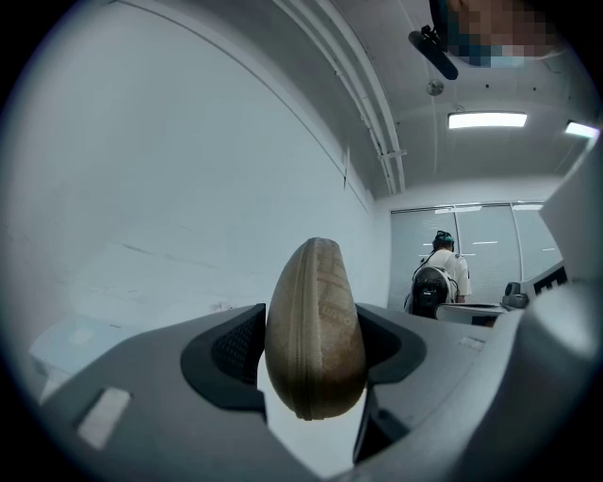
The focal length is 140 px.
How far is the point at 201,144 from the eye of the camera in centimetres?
40.3

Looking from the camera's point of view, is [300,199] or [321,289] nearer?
[321,289]

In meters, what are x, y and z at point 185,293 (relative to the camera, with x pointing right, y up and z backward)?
(-0.388, -0.177, -0.376)

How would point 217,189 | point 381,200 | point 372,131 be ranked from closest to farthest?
1. point 217,189
2. point 372,131
3. point 381,200

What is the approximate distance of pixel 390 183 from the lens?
2023mm

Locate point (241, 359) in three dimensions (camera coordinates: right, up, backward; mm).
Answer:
(-40, -80, -74)

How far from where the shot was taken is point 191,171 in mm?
392

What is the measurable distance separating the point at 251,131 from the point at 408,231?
8.098 ft

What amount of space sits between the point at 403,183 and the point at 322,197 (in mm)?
1903

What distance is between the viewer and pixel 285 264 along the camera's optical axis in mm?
726

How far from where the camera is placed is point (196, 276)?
0.41m

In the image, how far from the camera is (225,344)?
63 millimetres

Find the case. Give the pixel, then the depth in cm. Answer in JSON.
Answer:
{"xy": [315, 325], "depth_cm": 7.6}

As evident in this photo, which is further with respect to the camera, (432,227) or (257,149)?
(432,227)

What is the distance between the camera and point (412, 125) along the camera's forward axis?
1642mm

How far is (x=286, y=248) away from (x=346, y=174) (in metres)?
1.13

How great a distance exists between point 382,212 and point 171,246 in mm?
2733

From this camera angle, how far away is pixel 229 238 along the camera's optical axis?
1.672 ft
